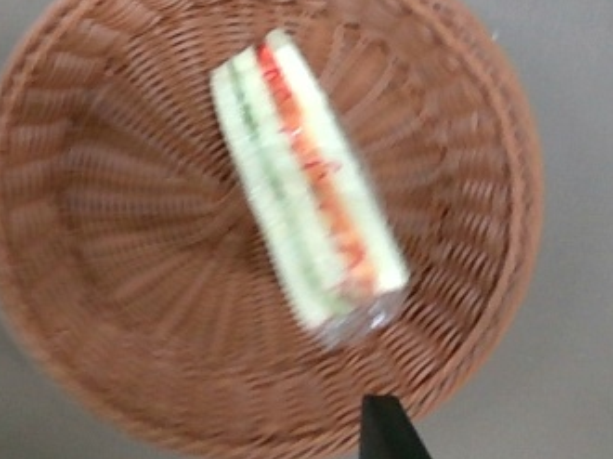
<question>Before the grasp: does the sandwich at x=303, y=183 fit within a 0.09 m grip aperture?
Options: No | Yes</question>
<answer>Yes</answer>
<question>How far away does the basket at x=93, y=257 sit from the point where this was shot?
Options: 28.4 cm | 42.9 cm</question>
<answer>42.9 cm</answer>
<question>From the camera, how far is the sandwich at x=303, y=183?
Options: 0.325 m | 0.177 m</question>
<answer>0.325 m</answer>
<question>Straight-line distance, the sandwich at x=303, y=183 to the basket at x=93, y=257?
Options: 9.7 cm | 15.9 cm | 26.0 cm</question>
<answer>15.9 cm</answer>
